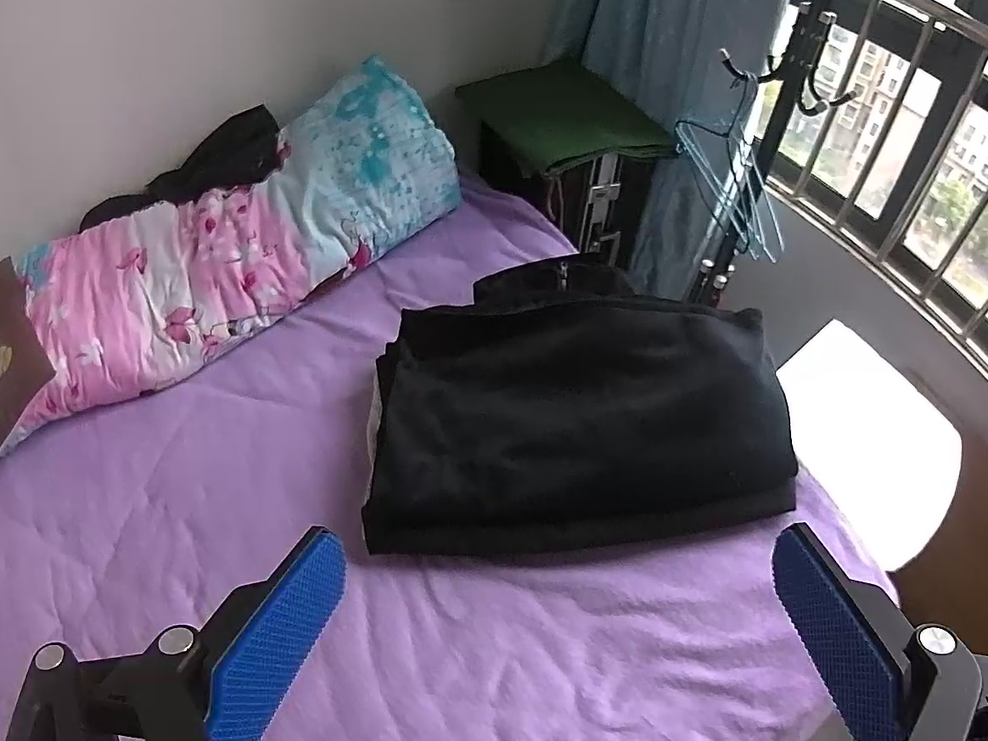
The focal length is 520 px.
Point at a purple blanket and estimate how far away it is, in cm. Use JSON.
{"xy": [476, 687], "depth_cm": 55.1}
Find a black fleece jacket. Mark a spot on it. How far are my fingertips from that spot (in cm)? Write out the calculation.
Where the fingertips would meet: at (550, 529), depth ≈ 13.1 cm
Black fleece jacket: at (578, 416), depth ≈ 64.8 cm
Forward = object depth − fingertip depth = 64.8 − 13.1 = 51.7 cm
Right of the fingertips ≈ 3.3 cm
Down from the fingertips ≈ -0.6 cm
Distance = √(forward² + right² + down²) = √(51.7² + 3.3² + (-0.6)²) = 51.8 cm
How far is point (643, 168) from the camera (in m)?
1.10
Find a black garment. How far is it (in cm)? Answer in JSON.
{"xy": [221, 159], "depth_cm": 83.7}
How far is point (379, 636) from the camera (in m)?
0.58
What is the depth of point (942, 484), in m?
0.74
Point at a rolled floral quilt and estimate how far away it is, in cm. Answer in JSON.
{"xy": [164, 290], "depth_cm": 73.3}
